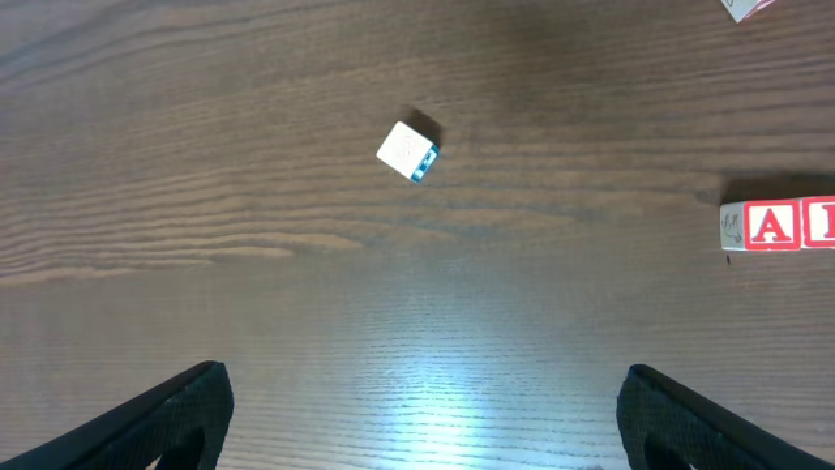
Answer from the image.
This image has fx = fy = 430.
forward TCP travel left to the block at (407, 152): 221 mm
the block at (407, 152) lateral displacement from the jaws: 9 mm left
